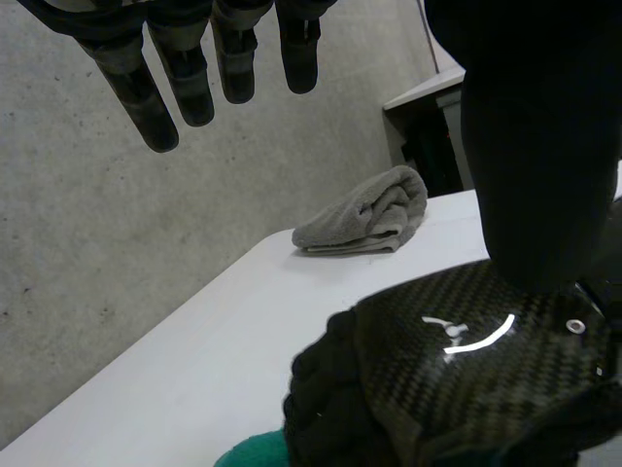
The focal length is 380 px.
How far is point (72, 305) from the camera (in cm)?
59.4
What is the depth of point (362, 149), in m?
1.476
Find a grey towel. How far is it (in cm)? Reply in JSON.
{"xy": [365, 223], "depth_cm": 57.5}
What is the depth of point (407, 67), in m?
2.051
